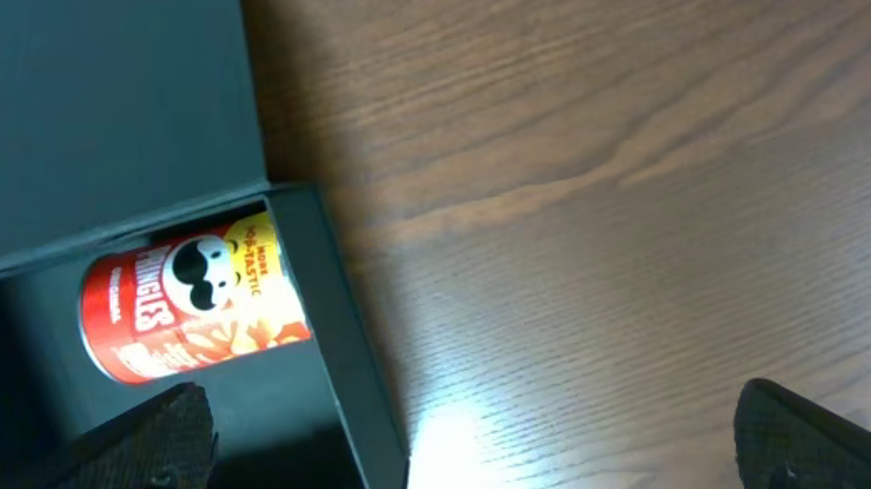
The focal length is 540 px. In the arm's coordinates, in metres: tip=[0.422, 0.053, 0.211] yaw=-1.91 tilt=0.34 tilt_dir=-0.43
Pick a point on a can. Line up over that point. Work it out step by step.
Can: at (191, 301)
Going straight down, the gripper lands at: (455, 252)
Error right in the picture ~ -0.120 m
Error up in the picture ~ -0.013 m
Picture right, in the arm's axes = (cos(yaw), sin(yaw)) = (cos(-1.91), sin(-1.91)) = (-0.333, -0.943)
Picture up, in the arm's axes = (-sin(yaw), cos(yaw)) = (0.943, -0.333)
Move = error right * picture right + error up * picture up = -0.120 * (-0.333, -0.943) + (-0.013) * (0.943, -0.333) = (0.028, 0.117) m
Target = tip + move = (0.422, 0.053) + (0.028, 0.117) = (0.450, 0.170) m
Length of the move = sqrt(0.028**2 + 0.117**2) = 0.120 m
Lined up already (within 0.02 m)? 0.120 >= 0.02, so no
